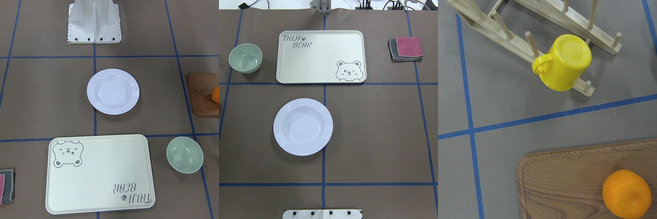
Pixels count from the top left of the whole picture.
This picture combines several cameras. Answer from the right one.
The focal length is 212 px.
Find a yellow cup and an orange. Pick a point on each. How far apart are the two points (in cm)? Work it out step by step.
Yellow cup: pixel (564, 61), depth ≈ 31.8 cm
Orange: pixel (627, 194), depth ≈ 32.7 cm
Difference across the image ≈ 22.5 cm
Depth difference = 32.7 - 31.8 = 0.9 cm
Distance = √(difference across the image² + depth difference²) = √(22.5² + 0.9²) = 22.5 cm
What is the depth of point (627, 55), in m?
0.426
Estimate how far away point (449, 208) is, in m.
0.424
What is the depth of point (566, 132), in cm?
42.0
